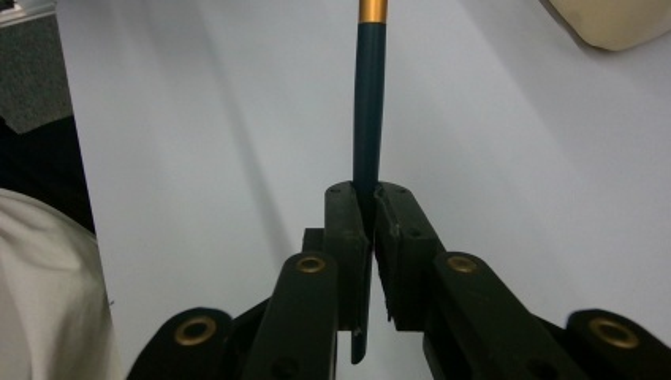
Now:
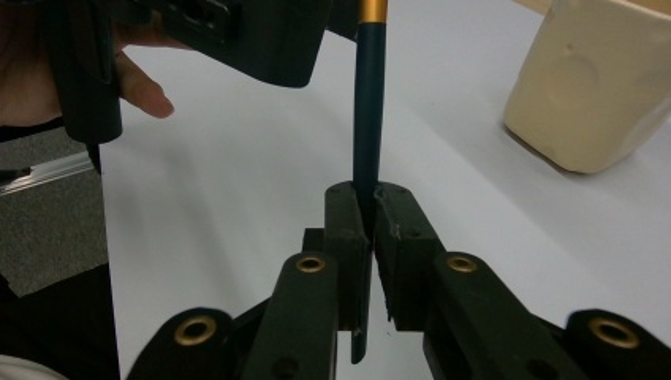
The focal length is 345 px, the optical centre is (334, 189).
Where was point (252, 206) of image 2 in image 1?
[223, 57]
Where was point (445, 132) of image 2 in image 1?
out of view
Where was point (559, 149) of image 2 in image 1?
[587, 16]
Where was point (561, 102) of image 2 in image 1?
out of view
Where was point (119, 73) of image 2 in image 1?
out of view
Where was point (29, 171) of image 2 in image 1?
[10, 2]
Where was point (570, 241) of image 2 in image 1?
[562, 127]
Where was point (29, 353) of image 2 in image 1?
[27, 186]
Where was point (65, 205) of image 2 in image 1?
[59, 46]
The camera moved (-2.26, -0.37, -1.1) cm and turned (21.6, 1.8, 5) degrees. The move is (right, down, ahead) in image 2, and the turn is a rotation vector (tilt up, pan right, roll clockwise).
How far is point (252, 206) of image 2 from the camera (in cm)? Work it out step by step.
In image 1: (223, 57)
Lens distortion: small
Without the rotation = (223, 57) rotated by (-21.6, -1.8, -5) degrees = (213, 202)
Shift in x = 213 - 252 = -39 px
Pixels from centre = 213 - 334 = -121 px
Depth = (focal length * move right - pixels from centre * move ahead) / shift = (345 * (-2.26) - (-121) * (-1.1)) / (-39) = (-779.7 - 133.1) / (-39) = -912.8 / (-39) = 23.4 cm
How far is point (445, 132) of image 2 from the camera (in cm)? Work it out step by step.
In image 1: out of view, so can't triangulate
Depth ≈ 27.6 cm
